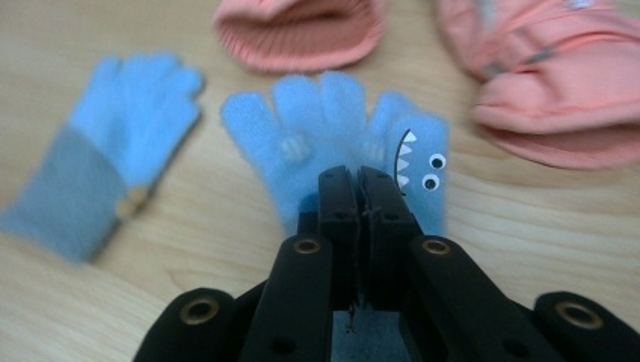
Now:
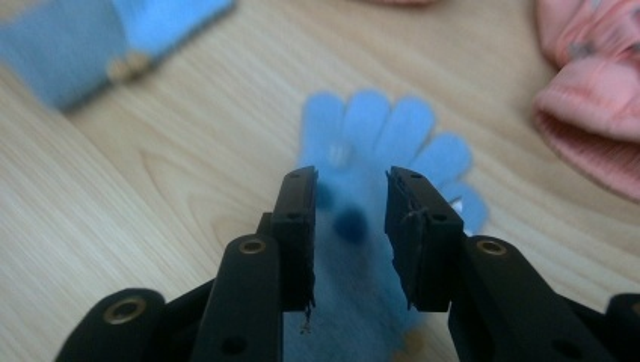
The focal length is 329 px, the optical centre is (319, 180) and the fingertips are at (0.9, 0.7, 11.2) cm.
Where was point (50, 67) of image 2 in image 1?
[68, 228]
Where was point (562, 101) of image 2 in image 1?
[491, 114]
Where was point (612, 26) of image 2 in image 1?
[504, 45]
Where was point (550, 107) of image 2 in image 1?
[484, 121]
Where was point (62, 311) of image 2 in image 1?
out of view
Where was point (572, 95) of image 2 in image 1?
[498, 109]
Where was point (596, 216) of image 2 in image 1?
[553, 191]
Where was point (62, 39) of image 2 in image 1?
[70, 201]
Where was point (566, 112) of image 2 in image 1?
[497, 122]
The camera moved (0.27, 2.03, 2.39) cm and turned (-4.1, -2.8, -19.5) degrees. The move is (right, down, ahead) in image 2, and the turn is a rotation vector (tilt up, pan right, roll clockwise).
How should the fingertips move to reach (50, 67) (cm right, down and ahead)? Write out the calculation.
Match in image 1: (68, 228)
Lens distortion: small
Without the rotation = (68, 228) rotated by (4.1, 2.8, 19.5) degrees = (94, 123)
Parallax in y = 123 - 67 = 56 px
Pixels from centre = 123 - 180 = -57 px
Depth = (focal length × move down - pixels from centre × move ahead) / parallax = (329 × 2.03 - (-57) × 2.39) / 56 = (667.87 - (-136.23)) / 56 = 804.1 / 56 = 14.4 cm
Right of the camera = (x - centre x) × depth / focal length = (50 - 319) × 14.4 / 329 = -11.8 cm
Down from the camera = (y - centre y) × depth / focal length = (67 - 180) × 14.4 / 329 = -4.9 cm
Offset = (right, down, depth) - fingertips = (-11.8, -4.9, 14.4) - (0.9, 0.7, 11.2) = (-12.7, -5.6, 3.2) cm
If I closed now, would that point be between the fingertips? no
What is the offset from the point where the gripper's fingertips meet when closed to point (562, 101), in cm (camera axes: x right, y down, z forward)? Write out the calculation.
Match in image 1: (491, 114)
Lens distortion: small
Without the rotation = (491, 114) rotated by (4.1, 2.8, 19.5) degrees = (531, 154)
Parallax in y = 154 - 101 = 53 px
Pixels from centre = 154 - 180 = -26 px
Depth = (focal length × move down - pixels from centre × move ahead) / parallax = (329 × 2.03 - (-26) × 2.39) / 53 = (667.87 - (-62.14)) / 53 = 730.01 / 53 = 13.8 cm
Right of the camera = (x - centre x) × depth / focal length = (562 - 319) × 13.8 / 329 = 10.2 cm
Down from the camera = (y - centre y) × depth / focal length = (101 - 180) × 13.8 / 329 = -3.3 cm
Offset = (right, down, depth) - fingertips = (10.2, -3.3, 13.8) - (0.9, 0.7, 11.2) = (9.3, -4.0, 2.6) cm
If I closed now, would that point be between the fingertips? no
